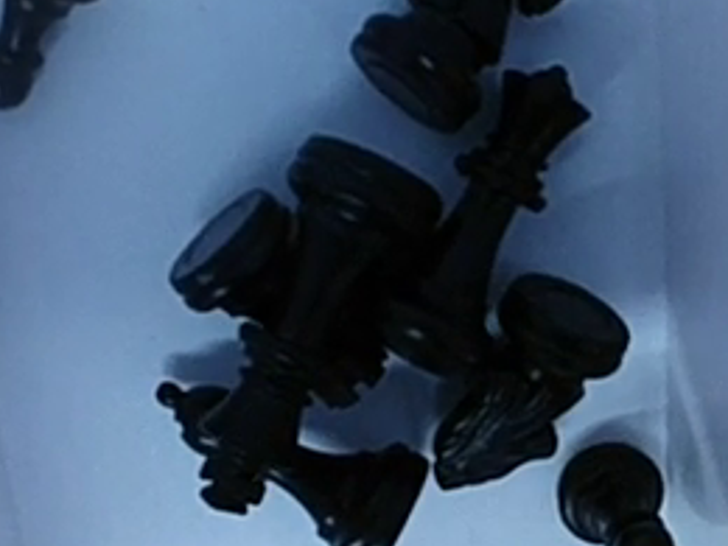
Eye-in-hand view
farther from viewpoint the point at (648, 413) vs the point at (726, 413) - The point at (648, 413).
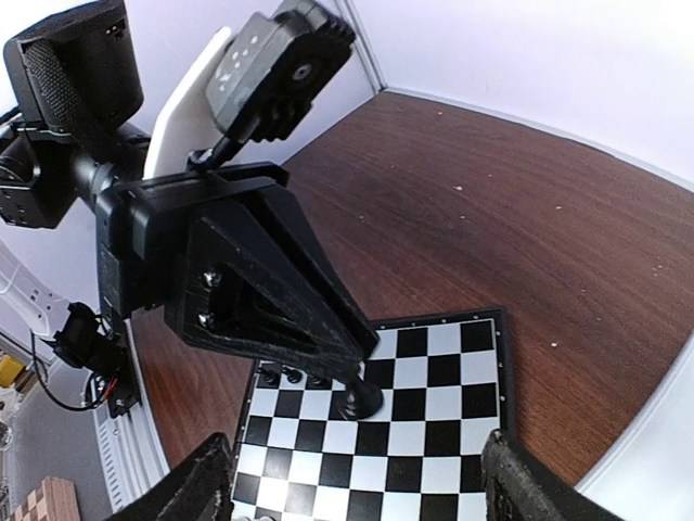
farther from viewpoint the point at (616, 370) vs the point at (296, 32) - The point at (616, 370).
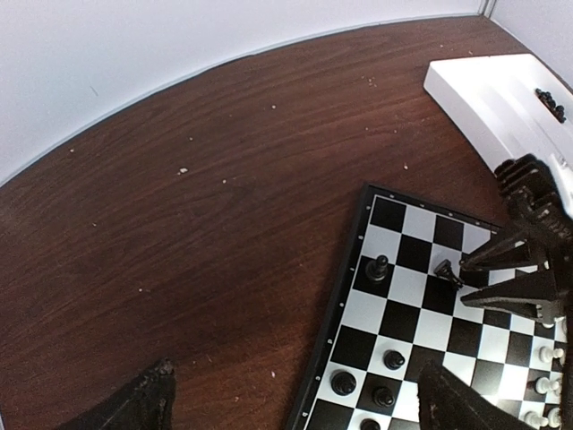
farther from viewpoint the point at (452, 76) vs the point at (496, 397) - The point at (452, 76).
